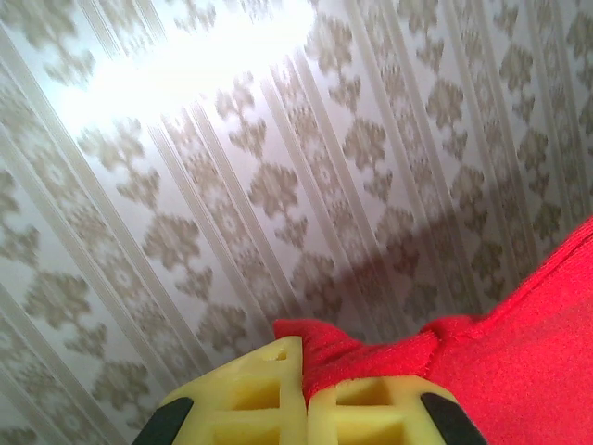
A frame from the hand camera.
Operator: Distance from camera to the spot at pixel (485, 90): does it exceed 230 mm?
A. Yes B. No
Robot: A
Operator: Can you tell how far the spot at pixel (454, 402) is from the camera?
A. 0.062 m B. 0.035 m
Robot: A
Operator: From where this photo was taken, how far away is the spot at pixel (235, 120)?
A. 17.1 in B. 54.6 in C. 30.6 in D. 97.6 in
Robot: A
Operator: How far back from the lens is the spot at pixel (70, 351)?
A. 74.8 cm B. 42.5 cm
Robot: B
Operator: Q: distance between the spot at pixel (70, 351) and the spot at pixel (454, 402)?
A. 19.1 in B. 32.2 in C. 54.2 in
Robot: A
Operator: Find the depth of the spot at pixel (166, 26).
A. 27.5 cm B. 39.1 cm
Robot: B
